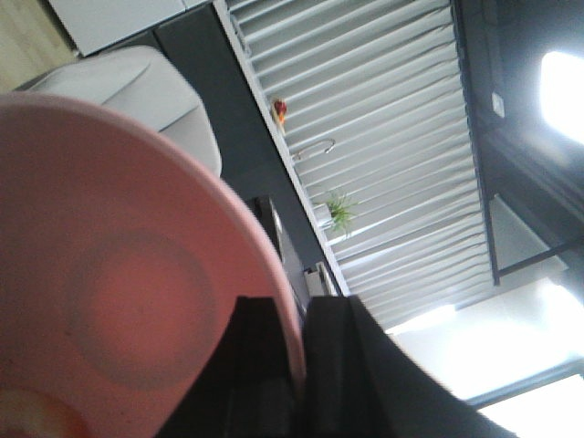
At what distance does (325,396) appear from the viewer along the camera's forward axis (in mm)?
85

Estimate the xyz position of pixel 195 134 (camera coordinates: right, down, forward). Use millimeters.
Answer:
(-225, -177, 1081)

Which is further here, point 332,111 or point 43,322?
point 332,111

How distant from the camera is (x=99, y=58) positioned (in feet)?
2.854

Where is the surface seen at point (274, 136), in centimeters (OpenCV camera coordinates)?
(-11.8, -55.7, 348.3)

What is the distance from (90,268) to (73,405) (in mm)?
53

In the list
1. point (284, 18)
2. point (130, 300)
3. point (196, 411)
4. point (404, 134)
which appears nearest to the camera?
point (196, 411)

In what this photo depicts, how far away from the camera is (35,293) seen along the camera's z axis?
0.165 metres

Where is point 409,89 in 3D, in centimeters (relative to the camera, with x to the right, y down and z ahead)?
(109.0, -107.7, 410.5)

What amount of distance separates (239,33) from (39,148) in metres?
3.437

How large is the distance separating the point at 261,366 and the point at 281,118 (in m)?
3.549

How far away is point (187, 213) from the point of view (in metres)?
0.141

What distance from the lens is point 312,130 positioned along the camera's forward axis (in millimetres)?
4005

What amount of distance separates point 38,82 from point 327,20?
3185 millimetres

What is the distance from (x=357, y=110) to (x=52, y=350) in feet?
13.271

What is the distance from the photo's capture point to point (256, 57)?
3599 millimetres

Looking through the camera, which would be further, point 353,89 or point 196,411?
point 353,89

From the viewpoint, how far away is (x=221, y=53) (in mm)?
3029

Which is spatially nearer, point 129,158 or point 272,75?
point 129,158

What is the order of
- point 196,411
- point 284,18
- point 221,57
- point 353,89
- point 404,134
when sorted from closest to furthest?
point 196,411 → point 221,57 → point 284,18 → point 353,89 → point 404,134

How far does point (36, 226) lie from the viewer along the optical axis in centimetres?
15.3

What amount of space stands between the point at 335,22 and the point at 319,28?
135 millimetres

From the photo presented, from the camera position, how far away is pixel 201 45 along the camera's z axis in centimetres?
297.0
